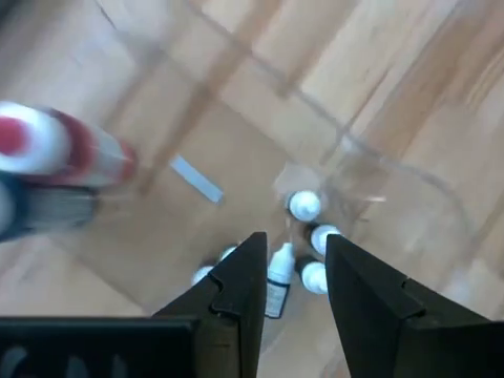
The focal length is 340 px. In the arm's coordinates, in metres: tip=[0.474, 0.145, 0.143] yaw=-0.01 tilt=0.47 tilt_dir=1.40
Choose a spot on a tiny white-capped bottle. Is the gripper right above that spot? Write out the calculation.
Tiny white-capped bottle: at (305, 206)
Going straight down, the gripper lands at: (271, 239)
Error right in the image ~ 0.016 m
Error up in the image ~ 0.020 m
Image right, in the arm's axes = (cos(yaw), sin(yaw)) = (cos(-0.01), sin(-0.01)) = (1.000, -0.010)
Image up, in the arm's axes = (-sin(yaw), cos(yaw)) = (0.010, 1.000)
Move = error right * image right + error up * image up = 0.016 * (1.000, -0.010) + 0.020 * (0.010, 1.000) = (0.016, 0.020) m
Goal = tip + move = (0.474, 0.145) + (0.016, 0.020) = (0.490, 0.165) m
Distance to move = sqrt(0.016**2 + 0.020**2) = 0.026 m
Lined up (within 0.02 m)? 0.026 >= 0.02, so no
